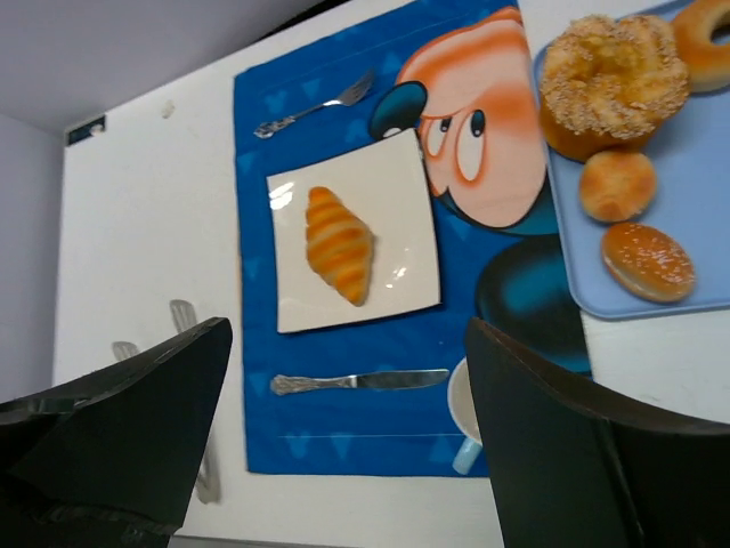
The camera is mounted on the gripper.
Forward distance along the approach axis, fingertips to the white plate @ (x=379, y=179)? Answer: 35.2 cm forward.
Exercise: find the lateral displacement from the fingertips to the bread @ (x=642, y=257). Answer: Roughly 24.6 cm to the right for the bread @ (x=642, y=257).
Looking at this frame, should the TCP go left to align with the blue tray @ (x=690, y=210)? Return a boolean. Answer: false
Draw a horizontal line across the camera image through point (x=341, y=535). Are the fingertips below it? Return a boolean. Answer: False.
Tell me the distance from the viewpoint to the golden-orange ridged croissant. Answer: Approximately 50.5 cm.
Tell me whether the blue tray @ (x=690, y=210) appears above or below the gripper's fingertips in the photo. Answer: In the photo, the blue tray @ (x=690, y=210) is above the gripper's fingertips.
